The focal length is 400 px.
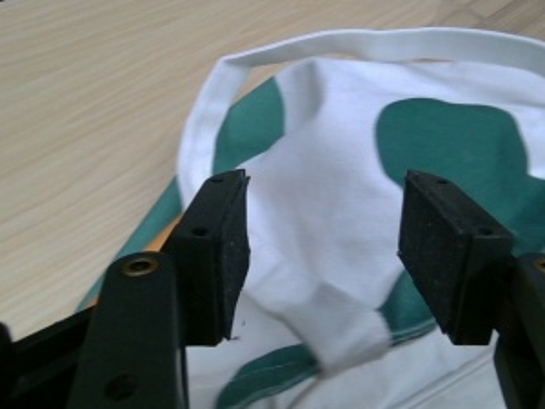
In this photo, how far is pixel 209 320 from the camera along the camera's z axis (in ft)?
0.276

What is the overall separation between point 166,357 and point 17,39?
410 mm

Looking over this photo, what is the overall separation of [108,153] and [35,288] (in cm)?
10.7

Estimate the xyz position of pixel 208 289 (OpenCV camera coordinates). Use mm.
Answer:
(-13, 18, 82)

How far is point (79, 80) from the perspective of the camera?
34.2 cm

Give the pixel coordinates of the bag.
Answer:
(342, 166)

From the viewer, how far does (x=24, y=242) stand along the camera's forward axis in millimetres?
269

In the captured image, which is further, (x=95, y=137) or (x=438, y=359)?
(x=95, y=137)

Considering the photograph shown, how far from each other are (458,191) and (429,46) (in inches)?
7.12

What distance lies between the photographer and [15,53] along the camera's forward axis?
35.5cm

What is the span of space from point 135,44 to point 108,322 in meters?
0.360

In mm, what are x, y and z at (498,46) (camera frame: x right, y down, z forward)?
(132, -92, 220)

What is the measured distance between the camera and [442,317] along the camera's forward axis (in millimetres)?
84

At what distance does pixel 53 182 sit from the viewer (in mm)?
292

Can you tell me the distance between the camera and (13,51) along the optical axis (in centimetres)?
35.6

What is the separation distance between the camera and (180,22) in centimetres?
38.6

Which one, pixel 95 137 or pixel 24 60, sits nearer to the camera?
pixel 95 137

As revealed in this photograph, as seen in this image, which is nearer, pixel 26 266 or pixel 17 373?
pixel 17 373
